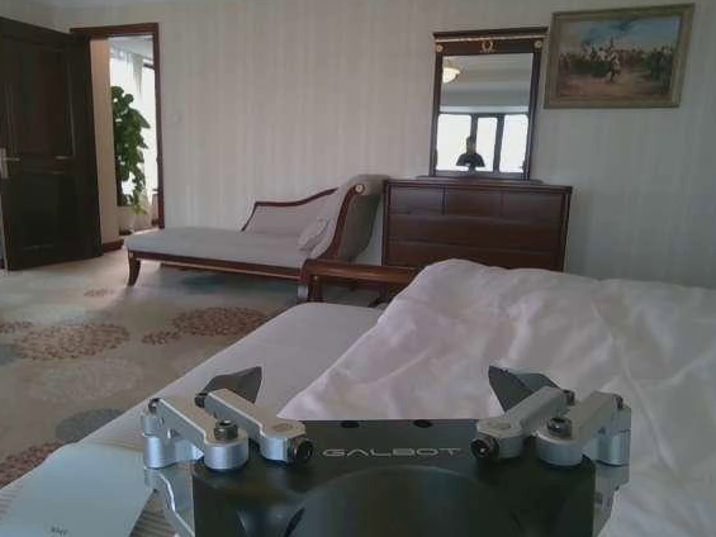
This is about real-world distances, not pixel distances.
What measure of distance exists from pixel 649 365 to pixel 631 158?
2.896 metres

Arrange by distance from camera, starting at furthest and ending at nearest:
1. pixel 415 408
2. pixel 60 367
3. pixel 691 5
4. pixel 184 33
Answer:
pixel 184 33 > pixel 691 5 > pixel 60 367 > pixel 415 408

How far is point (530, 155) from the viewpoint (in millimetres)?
3460

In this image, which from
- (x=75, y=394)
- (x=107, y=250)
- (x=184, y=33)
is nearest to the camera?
(x=75, y=394)

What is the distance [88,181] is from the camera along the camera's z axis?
454.0 cm

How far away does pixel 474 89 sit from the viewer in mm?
3484

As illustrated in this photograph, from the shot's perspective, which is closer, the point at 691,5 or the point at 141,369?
the point at 141,369

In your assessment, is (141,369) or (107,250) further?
(107,250)

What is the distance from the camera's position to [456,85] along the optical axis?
3.509 m

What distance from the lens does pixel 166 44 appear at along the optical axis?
4.102 metres

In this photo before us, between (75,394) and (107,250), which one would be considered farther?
(107,250)

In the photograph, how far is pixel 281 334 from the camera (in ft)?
4.930

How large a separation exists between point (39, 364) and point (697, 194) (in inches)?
153.93

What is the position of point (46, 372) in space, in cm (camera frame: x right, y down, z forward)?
(-139.7, 47.0, 220.8)

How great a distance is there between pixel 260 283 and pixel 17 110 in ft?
7.922

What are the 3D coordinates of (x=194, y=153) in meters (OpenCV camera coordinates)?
(-1.388, -0.974, 4.210)

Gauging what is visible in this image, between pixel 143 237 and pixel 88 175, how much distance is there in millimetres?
1377

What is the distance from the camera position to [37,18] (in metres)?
4.131

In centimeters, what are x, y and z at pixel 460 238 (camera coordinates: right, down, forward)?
(66.3, -19.1, 323.8)

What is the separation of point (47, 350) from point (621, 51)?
3790mm

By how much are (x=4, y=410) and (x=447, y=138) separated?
301.5 cm

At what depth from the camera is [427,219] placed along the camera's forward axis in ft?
10.762

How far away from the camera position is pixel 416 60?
11.742 feet
